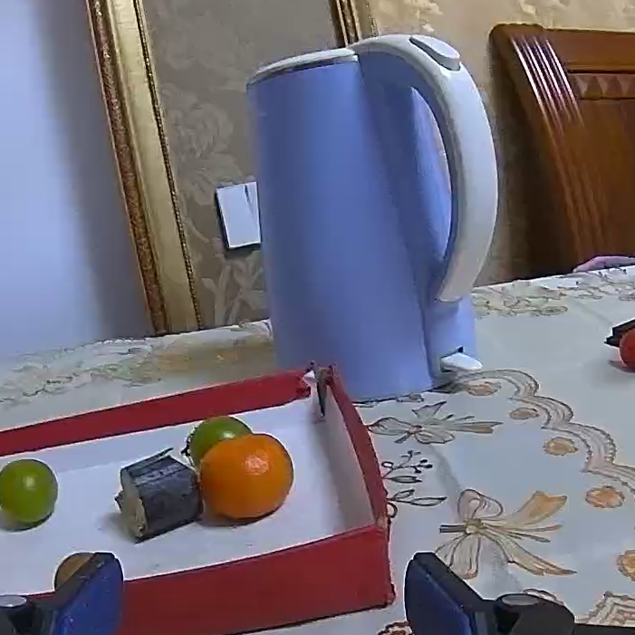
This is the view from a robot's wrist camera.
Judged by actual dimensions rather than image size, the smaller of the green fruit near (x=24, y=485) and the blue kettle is the green fruit.
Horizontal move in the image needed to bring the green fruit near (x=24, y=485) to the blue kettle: right.
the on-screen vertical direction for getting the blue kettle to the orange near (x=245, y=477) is down
